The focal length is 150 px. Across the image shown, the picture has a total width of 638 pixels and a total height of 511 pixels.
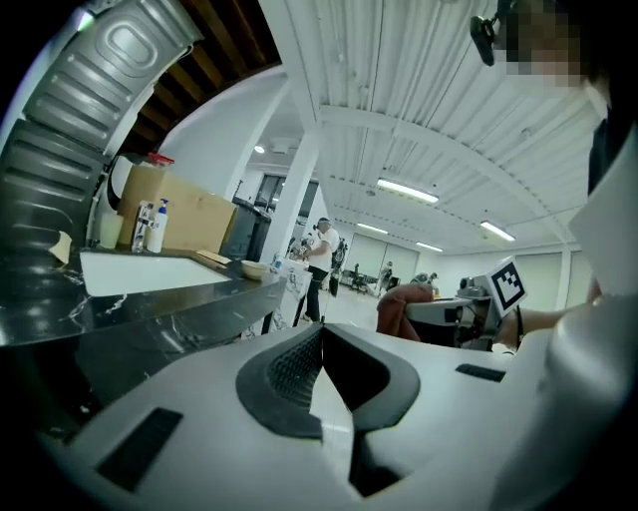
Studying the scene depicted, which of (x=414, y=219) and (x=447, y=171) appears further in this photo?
(x=414, y=219)

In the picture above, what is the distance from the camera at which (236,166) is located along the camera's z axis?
1.01m

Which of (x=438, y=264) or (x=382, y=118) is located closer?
(x=382, y=118)

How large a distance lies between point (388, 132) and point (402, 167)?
102.5 centimetres

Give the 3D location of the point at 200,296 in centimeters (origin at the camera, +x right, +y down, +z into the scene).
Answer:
(-26.4, 10.1, 27.8)

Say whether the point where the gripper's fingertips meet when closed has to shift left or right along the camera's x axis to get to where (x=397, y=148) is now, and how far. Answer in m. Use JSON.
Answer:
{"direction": "right", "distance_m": 1.217}

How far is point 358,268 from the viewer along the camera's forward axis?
15.337ft

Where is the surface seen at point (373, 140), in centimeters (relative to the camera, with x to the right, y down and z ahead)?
(84.0, -174.9, 198.1)

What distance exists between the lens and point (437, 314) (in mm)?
169

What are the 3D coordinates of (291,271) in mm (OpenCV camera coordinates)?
(-325, 236, 1712)

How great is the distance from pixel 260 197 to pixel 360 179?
10.797 ft

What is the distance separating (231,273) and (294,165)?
6.086ft

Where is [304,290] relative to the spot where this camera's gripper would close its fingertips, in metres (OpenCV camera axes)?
(-0.159, 0.339, 1.358)

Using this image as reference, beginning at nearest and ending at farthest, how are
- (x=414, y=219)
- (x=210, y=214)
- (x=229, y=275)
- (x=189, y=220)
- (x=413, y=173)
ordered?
(x=229, y=275) → (x=189, y=220) → (x=210, y=214) → (x=413, y=173) → (x=414, y=219)

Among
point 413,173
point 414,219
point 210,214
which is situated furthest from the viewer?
point 414,219

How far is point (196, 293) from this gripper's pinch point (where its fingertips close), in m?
0.34

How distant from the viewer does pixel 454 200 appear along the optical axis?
2.52 metres

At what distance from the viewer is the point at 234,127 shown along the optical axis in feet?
3.45

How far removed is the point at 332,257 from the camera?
217.2 cm

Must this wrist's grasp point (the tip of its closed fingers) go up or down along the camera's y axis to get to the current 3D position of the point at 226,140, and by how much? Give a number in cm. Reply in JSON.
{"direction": "up", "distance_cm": 105.7}

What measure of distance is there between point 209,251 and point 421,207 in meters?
4.29

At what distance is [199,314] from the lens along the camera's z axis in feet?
0.81

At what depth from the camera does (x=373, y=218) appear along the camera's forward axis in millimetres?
4944

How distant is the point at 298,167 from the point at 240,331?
2.03 m

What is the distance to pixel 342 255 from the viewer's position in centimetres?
228.1

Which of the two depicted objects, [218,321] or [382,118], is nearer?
[218,321]

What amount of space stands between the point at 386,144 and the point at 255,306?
2712 millimetres
